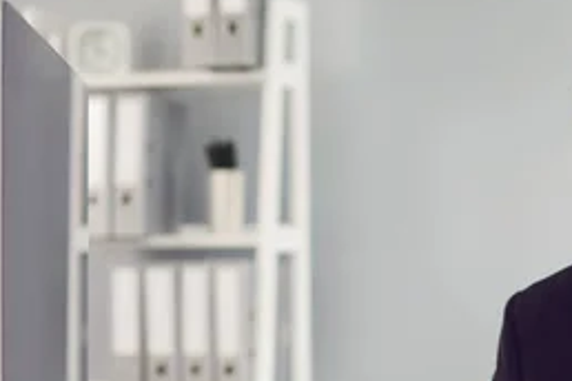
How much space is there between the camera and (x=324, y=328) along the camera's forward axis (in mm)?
3553

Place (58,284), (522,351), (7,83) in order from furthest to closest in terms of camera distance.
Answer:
(522,351)
(58,284)
(7,83)

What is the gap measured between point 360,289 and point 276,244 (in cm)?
29

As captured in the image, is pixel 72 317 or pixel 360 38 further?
pixel 360 38

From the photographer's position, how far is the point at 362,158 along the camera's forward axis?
3540 millimetres

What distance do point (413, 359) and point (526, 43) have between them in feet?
2.39

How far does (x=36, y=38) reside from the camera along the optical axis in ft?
4.22

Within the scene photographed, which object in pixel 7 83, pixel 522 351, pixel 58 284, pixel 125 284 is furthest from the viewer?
pixel 125 284

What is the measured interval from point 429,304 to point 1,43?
242 centimetres

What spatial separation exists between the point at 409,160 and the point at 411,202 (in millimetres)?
93

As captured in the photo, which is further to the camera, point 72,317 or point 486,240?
point 486,240

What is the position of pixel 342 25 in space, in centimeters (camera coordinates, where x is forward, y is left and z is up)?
(358, -13, 37)

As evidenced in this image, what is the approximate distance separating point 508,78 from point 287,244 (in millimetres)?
594

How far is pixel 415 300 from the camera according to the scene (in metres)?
3.47

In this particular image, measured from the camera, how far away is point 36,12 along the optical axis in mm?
3579

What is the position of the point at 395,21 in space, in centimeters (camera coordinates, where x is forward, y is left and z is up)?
(353, -24, 37)

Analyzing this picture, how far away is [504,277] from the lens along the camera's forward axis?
3.39 metres

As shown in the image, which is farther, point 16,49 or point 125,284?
point 125,284

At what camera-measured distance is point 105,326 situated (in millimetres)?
3793

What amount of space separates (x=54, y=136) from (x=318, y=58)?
228 centimetres

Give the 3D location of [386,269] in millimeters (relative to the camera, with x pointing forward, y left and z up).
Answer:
(3500, -221, -173)

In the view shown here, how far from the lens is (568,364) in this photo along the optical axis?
5.93 feet

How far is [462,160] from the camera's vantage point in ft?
11.3
